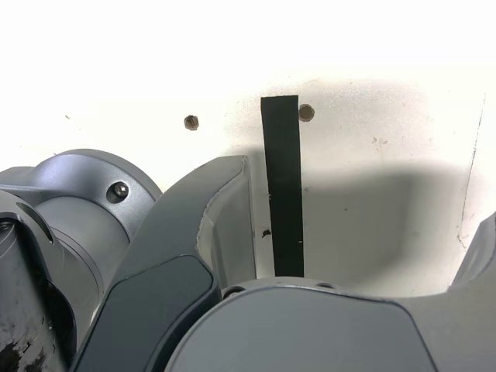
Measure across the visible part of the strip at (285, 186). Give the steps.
Real size ≈ 1.9 cm
Edges: (268, 187), (300, 186)
Size in pixels = √((300 − 268)² + (187 − 186)²) = 32 px
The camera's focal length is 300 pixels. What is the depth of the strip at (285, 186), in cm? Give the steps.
Depth = focal length × real size / size in pixels = 300 × 1.9 / 32 = 17.8 cm
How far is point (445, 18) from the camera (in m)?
0.137
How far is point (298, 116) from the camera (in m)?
0.164
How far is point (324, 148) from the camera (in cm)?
16.9
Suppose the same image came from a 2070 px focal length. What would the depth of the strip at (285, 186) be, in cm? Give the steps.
Depth = focal length × real size / size in pixels = 2070 × 1.9 / 32 = 122.9 cm
